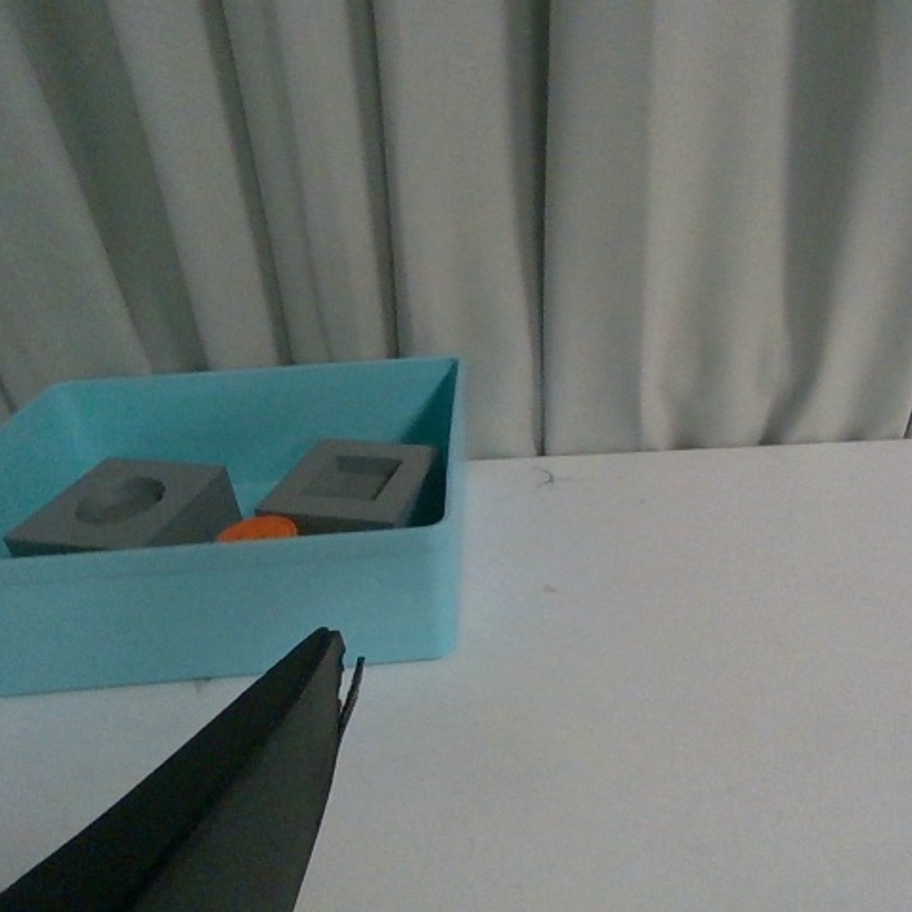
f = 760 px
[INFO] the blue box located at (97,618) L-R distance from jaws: 0.258 meters left
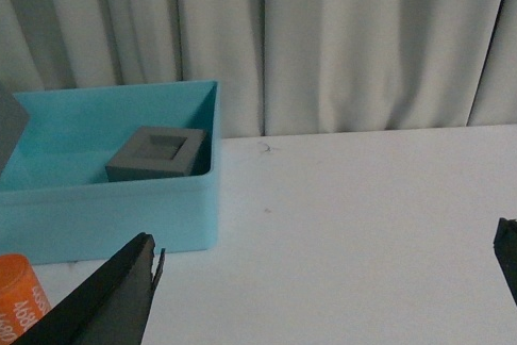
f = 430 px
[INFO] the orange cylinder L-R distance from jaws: 0.210 meters left
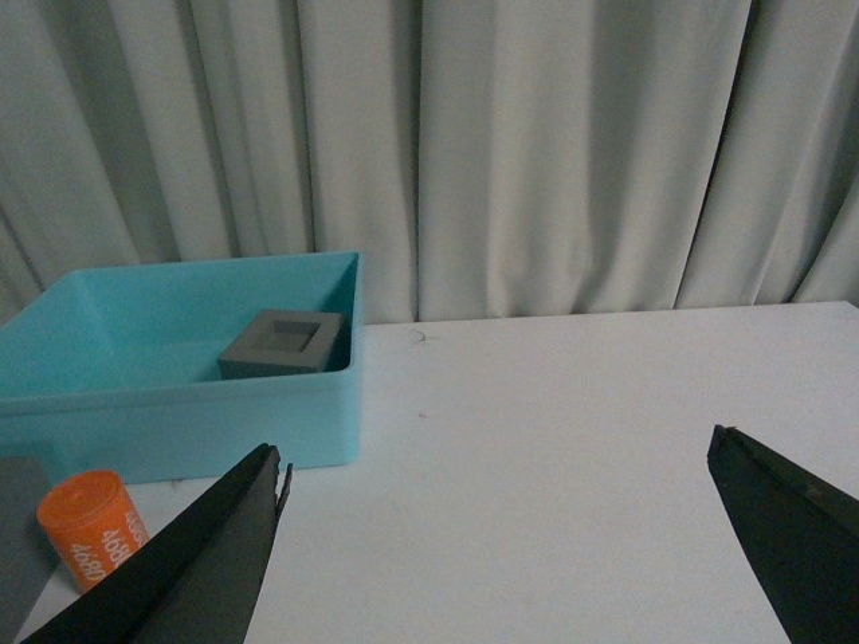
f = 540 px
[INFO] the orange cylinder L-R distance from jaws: 0.211 meters left
